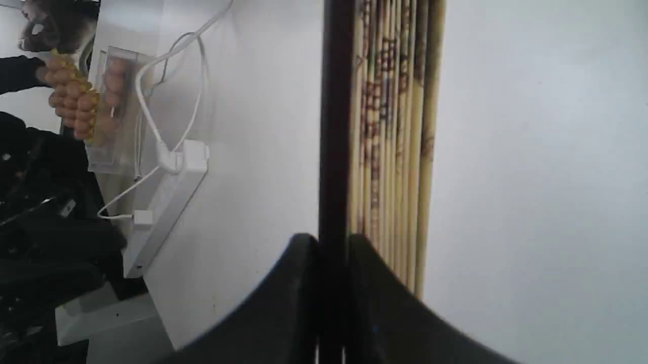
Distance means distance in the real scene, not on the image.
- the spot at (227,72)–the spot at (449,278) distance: 0.468 m
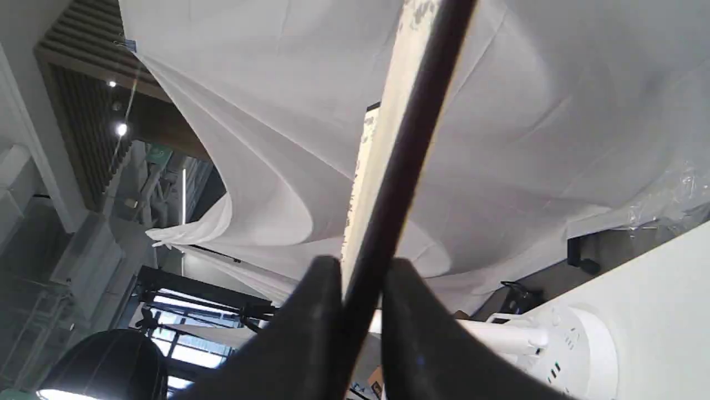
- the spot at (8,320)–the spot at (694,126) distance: 5.179 m
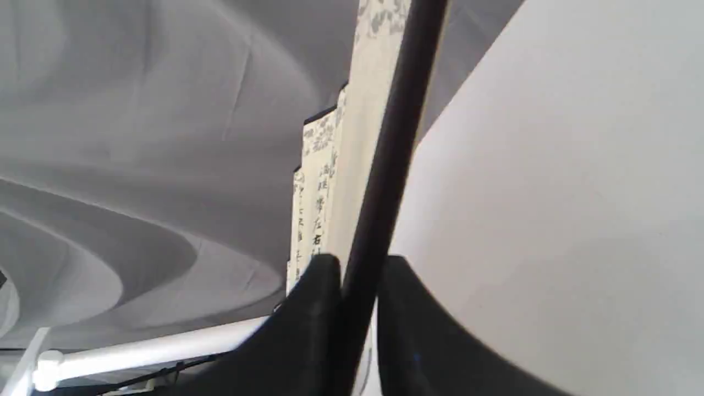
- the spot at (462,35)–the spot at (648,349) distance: 1.071 m
